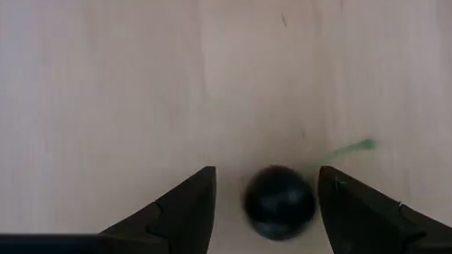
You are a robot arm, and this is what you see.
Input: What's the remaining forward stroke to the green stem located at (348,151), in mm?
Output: Roughly 9 mm.
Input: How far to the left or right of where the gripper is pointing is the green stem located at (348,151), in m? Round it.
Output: 0.03 m to the right to line up with the green stem located at (348,151).
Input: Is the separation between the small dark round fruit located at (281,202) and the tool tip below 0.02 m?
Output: Yes
